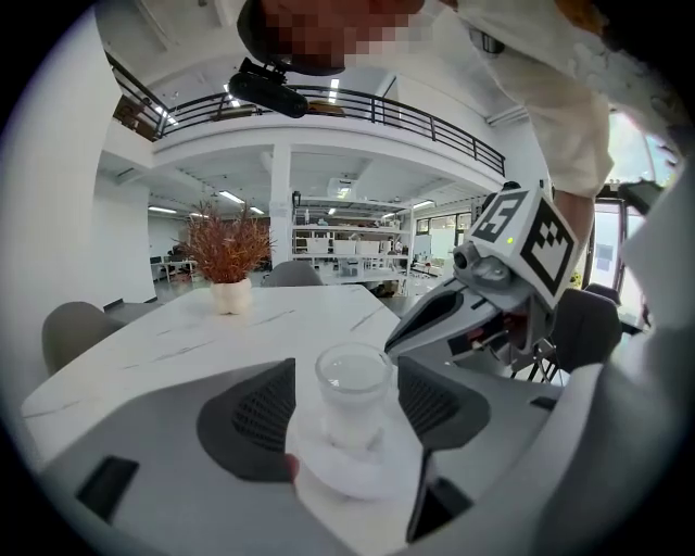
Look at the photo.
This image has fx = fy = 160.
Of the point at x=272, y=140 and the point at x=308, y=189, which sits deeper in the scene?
the point at x=308, y=189
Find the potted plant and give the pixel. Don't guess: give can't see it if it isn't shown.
x=229, y=270
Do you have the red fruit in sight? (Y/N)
N
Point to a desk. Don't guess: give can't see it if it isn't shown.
x=217, y=326
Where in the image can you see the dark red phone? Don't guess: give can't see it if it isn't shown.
can't see it
